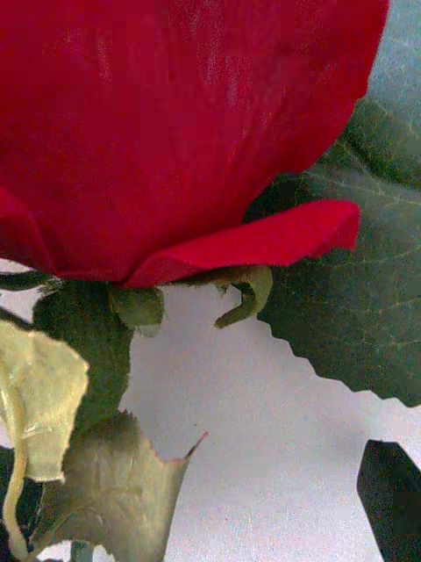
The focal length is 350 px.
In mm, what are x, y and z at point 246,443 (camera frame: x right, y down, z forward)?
(13, 55, 115)

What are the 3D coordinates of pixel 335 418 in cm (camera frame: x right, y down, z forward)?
(4.3, 4.6, 11.6)

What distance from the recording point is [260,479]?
0.383 feet

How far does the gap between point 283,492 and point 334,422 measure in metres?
0.030

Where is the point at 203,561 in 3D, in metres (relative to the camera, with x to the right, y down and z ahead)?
(-0.002, 0.098, 0.118)

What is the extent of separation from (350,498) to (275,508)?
27 millimetres

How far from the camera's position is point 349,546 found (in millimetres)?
122

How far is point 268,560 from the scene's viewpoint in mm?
120

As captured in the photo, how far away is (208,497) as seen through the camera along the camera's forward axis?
0.116 m

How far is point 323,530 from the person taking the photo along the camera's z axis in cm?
12.0

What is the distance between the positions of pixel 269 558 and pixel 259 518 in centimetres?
1.7

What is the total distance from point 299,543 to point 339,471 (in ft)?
0.100

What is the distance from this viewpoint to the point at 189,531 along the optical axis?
11.7cm

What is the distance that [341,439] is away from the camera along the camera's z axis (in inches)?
4.60

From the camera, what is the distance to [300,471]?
117 mm

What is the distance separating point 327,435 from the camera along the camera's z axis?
4.58 inches

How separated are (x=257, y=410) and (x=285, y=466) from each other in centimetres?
2.3

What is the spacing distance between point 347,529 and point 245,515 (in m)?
0.038
